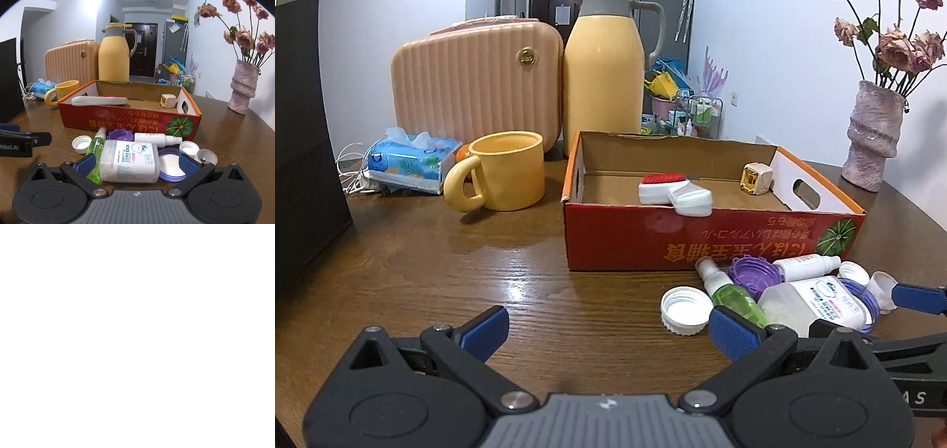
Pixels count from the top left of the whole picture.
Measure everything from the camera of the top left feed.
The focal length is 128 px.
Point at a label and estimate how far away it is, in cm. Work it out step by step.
Pixel: (128, 161)
Edge pixels: (114, 160), (154, 163)
Span in the image = √((154 − 114)² + (163 − 160)²) = 40 px
Actual span ≈ 5.5 cm
Depth = focal length × actual span ÷ span in the image = 128 × 5.5 ÷ 40 = 17.6 cm
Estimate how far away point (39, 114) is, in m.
0.35
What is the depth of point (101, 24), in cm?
217.5
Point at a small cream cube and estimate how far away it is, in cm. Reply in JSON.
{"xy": [168, 100], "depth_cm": 40.4}
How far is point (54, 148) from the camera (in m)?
0.23
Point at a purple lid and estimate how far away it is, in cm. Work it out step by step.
Pixel: (120, 134)
Edge pixels: (108, 133), (133, 135)
Span in the image = √((133 − 108)² + (135 − 133)²) = 25 px
Actual span ≈ 5.1 cm
Depth = focal length × actual span ÷ span in the image = 128 × 5.1 ÷ 25 = 26.1 cm
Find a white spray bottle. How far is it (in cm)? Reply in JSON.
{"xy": [157, 139], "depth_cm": 23.9}
